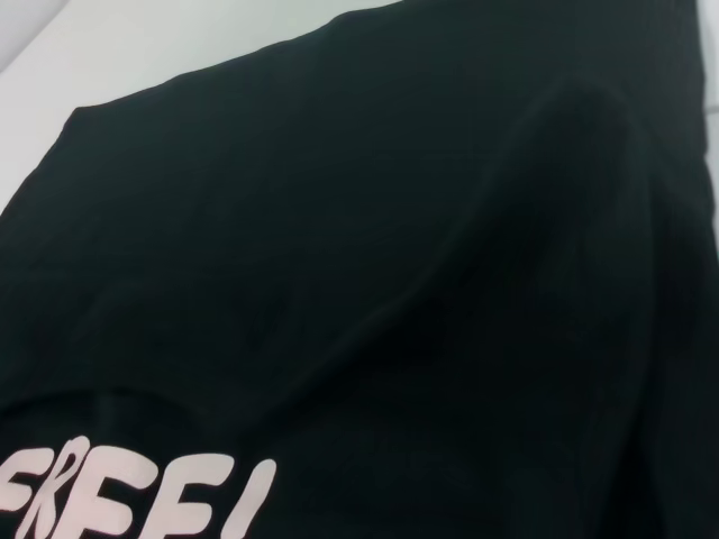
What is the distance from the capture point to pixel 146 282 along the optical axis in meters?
0.40

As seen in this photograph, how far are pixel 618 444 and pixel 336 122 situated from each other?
0.27 meters

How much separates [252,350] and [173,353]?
0.05m

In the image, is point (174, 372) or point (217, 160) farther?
point (217, 160)

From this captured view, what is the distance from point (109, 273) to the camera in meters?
0.43

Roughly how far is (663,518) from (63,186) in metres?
0.49

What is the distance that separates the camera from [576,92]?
33.9cm

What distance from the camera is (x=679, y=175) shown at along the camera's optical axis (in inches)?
11.01

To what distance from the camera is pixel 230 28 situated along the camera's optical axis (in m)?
0.62

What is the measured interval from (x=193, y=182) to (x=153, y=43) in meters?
0.31

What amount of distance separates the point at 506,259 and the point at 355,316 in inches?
2.77

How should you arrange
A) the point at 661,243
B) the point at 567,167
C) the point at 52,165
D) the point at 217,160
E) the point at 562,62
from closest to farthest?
the point at 661,243 < the point at 567,167 < the point at 562,62 < the point at 217,160 < the point at 52,165

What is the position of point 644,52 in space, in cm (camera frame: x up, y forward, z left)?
(11.1, 34.5, -14.0)

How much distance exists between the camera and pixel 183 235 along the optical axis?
0.42m

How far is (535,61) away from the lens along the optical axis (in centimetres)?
37.8

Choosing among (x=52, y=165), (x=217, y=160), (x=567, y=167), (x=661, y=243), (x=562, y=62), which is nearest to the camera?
(x=661, y=243)

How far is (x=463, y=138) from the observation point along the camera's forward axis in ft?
1.18

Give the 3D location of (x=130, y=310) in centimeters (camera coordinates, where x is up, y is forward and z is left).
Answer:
(-2.2, 38.8, 13.3)

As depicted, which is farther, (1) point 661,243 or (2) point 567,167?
(2) point 567,167

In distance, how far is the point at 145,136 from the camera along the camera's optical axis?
1.771 ft

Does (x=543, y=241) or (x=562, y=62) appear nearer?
(x=543, y=241)

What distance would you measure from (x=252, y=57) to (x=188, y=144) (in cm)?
10.4

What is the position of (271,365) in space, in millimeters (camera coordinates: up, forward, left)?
(-42, 307, 43)
